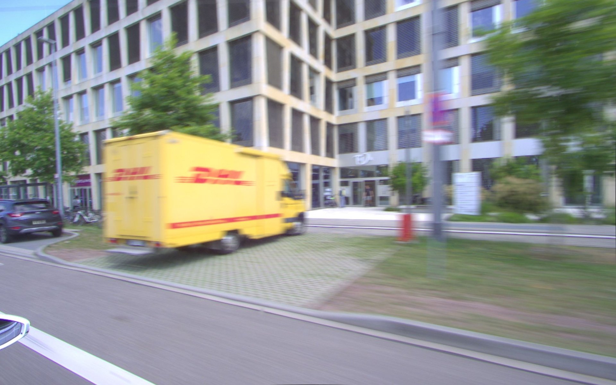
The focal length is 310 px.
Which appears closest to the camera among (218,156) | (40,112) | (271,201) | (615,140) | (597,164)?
(218,156)

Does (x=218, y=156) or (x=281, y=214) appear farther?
(x=281, y=214)

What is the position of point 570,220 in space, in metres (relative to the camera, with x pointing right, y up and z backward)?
(10.13, -0.83, -12.19)

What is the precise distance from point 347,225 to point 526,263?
7656 millimetres

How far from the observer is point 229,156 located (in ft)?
26.6

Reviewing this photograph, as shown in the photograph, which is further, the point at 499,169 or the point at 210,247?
the point at 499,169

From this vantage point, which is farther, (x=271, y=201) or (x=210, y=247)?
(x=271, y=201)

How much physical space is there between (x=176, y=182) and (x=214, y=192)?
1124mm

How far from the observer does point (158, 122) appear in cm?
1201

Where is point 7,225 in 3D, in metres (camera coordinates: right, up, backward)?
(-10.58, -0.93, -11.08)

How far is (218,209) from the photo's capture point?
780cm

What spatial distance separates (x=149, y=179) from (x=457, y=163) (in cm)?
2283

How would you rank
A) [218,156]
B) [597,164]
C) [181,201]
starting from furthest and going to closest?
[597,164], [218,156], [181,201]

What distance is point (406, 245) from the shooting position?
8.62m

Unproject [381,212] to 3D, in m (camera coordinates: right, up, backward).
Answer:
(5.08, -0.96, -21.98)

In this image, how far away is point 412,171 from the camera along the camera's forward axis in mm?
23374

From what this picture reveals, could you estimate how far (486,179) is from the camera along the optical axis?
23105mm

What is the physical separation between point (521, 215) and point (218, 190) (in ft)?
39.9

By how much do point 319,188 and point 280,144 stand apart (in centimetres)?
655

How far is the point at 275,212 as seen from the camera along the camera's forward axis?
998 cm

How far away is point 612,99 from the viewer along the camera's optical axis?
21.0 feet

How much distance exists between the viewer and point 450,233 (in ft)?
35.1

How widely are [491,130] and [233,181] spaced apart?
2149 cm
